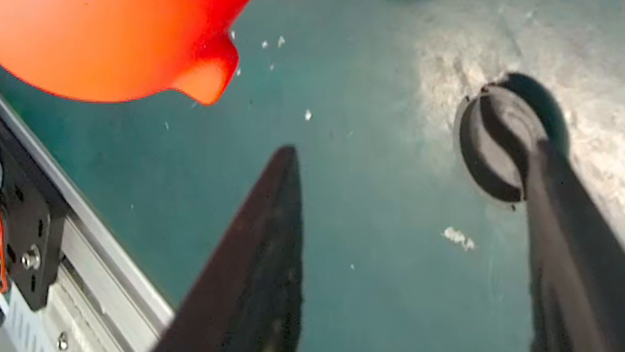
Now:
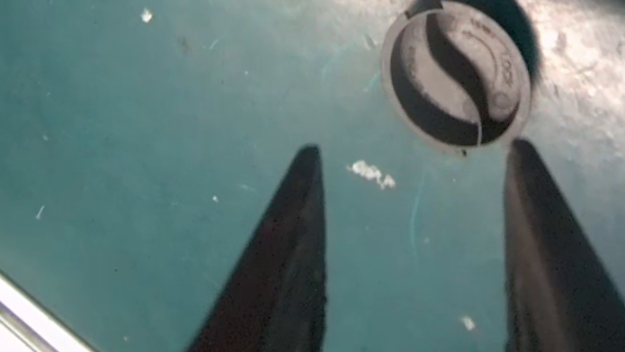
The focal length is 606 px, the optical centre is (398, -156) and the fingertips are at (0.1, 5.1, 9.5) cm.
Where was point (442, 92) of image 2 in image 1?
[499, 163]
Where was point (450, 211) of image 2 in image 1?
[513, 266]
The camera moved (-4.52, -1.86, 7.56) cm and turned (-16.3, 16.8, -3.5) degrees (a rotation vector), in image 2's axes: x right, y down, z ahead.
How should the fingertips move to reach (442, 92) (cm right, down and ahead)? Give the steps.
In image 1: (499, 163)
Lens distortion: small
Without the rotation = (499, 163) rotated by (16.3, -16.8, 3.5) degrees = (305, -34)
Shift in x = 305 − 442 = -137 px
Pixels from centre = 305 − 398 = -93 px
Depth = (focal length × move right − pixels from centre × move ahead) / shift = (606 × (-4.52) − (-93) × 7.56) / (-137) = (-2739.12 − (-703.08)) / (-137) = -2036.04 / (-137) = 14.9 cm
Right of the camera ≈ 1.1 cm
Down from the camera ≈ 5.7 cm
From the fingertips = (right, down, depth) − fingertips = (1.1, 5.7, 14.9) − (0.1, 5.1, 9.5) = (1.0, 0.6, 5.4) cm
If I closed now, would that point be between the fingertips? no
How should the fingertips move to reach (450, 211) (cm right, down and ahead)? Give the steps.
In image 1: (513, 266)
Lens distortion: small
Without the rotation = (513, 266) rotated by (16.3, -16.8, 3.5) degrees = (312, 45)
Shift in y = 45 − 211 = -166 px
Pixels from centre = 45 − (-156) = 201 px
Depth = (focal length × move down − pixels from centre × move ahead) / shift = (606 × (-1.86) − 201 × 7.56) / (-166) = (-1127.16 − 1519.56) / (-166) = -2646.72 / (-166) = 15.9 cm
Right of the camera ≈ 1.4 cm
Down from the camera ≈ 8.9 cm
From the fingertips = (right, down, depth) − fingertips = (1.4, 8.9, 15.9) − (0.1, 5.1, 9.5) = (1.3, 3.8, 6.4) cm
If I closed now, would that point be between the fingertips? no
